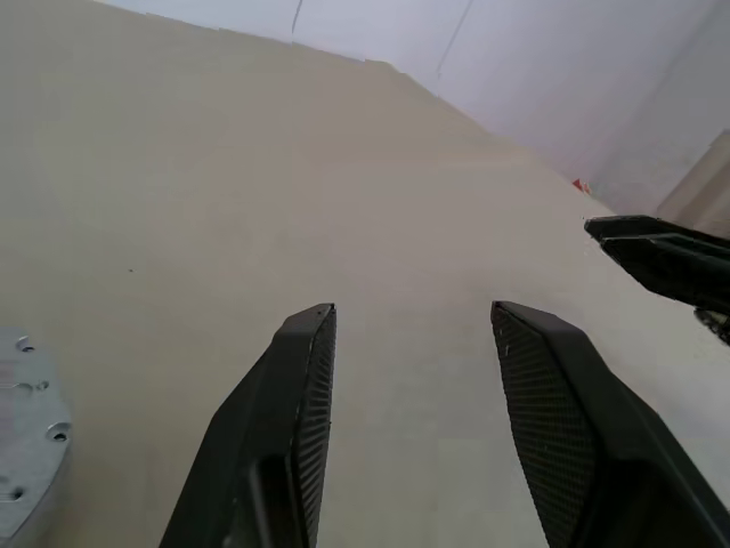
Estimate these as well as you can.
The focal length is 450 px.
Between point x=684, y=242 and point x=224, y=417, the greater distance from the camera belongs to point x=684, y=242.
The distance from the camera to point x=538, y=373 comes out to 3.0 inches.
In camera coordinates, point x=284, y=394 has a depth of 2.6 inches.
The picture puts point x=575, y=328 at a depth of 3.1 inches.
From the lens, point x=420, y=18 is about 30.2 inches away.
